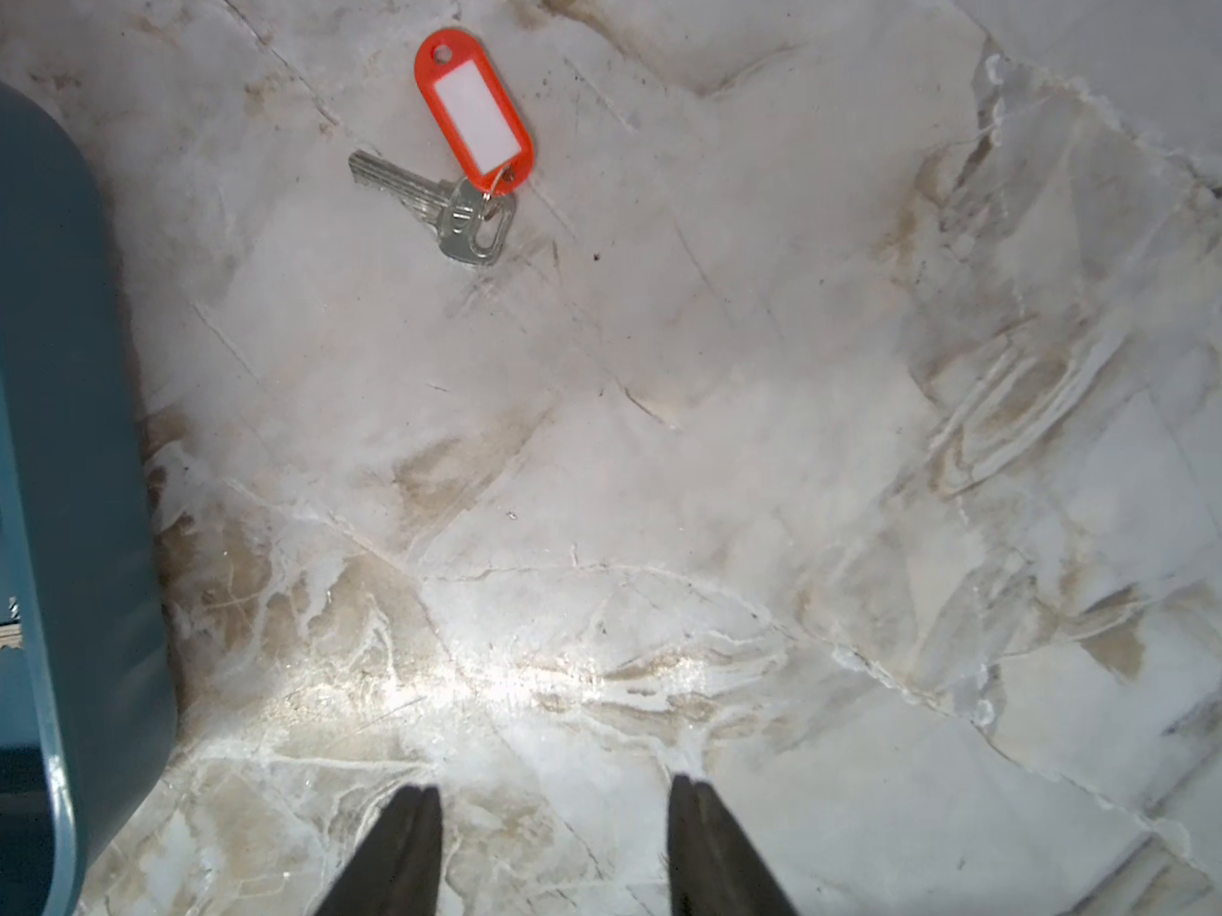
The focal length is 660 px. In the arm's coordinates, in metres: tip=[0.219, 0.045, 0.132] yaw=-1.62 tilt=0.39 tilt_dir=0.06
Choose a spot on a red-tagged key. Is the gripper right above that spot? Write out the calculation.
Red-tagged key: at (468, 115)
Going straight down, the gripper lands at: (578, 579)
Gap right in the picture ~ -0.034 m
Gap up in the picture ~ 0.136 m
Picture right, in the arm's axes = (cos(yaw), sin(yaw)) = (cos(-1.62), sin(-1.62)) = (-0.049, -0.999)
Picture up, in the arm's axes = (-sin(yaw), cos(yaw)) = (0.999, -0.049)
Move = gap right * picture right + gap up * picture up = -0.034 * (-0.049, -0.999) + 0.136 * (0.999, -0.049) = (0.138, 0.027) m
New position = tip + move = (0.219, 0.045) + (0.138, 0.027) = (0.357, 0.072) m
Length of the move = sqrt(0.138**2 + 0.027**2) = 0.141 m
Lined up (within 0.02 m)? 0.141 >= 0.02, so no
